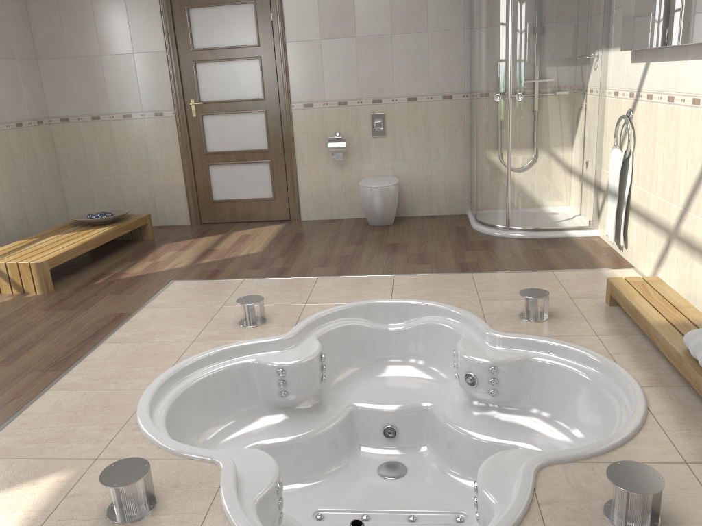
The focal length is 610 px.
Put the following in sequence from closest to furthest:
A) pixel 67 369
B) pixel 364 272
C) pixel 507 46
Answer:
1. pixel 67 369
2. pixel 364 272
3. pixel 507 46

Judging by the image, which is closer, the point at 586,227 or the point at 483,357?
the point at 483,357

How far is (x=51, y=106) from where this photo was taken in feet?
18.3

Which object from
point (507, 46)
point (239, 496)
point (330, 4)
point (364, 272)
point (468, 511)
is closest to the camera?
point (239, 496)

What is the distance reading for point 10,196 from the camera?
506 centimetres

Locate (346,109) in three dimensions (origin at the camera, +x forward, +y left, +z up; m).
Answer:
(5.34, 0.04, 1.35)

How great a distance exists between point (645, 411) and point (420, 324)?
137 cm

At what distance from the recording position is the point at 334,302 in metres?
3.55

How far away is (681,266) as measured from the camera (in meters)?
3.13

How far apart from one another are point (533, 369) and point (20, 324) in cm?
285

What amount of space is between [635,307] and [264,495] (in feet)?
6.24

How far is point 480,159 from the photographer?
189 inches

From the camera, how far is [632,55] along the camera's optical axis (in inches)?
147

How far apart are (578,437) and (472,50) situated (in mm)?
3306

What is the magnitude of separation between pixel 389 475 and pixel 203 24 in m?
4.14

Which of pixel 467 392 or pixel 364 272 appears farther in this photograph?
pixel 364 272

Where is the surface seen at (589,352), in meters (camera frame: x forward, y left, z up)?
(2.69, -1.05, -0.40)

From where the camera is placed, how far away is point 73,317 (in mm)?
3574

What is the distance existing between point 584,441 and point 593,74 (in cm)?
271

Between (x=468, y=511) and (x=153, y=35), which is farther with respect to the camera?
(x=153, y=35)

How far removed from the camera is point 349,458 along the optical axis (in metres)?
3.13

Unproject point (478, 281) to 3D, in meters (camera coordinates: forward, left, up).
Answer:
(3.74, -0.78, -0.12)

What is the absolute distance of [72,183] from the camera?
19.0 ft
